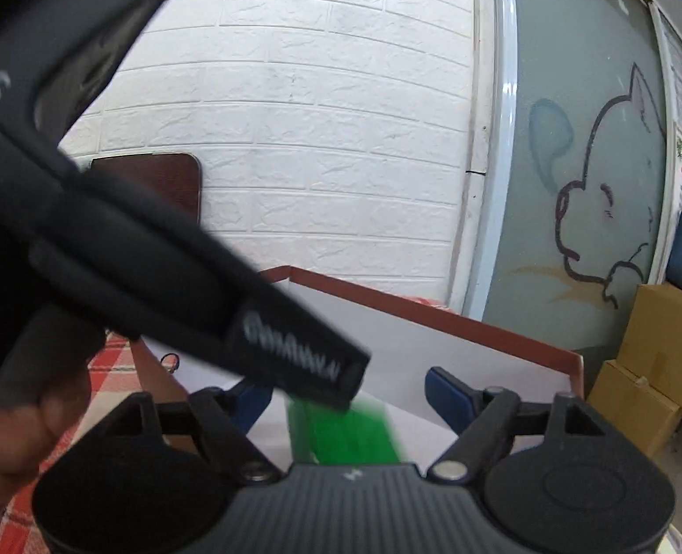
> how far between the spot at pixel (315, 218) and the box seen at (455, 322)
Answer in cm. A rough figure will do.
36 centimetres.
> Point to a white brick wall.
(327, 126)
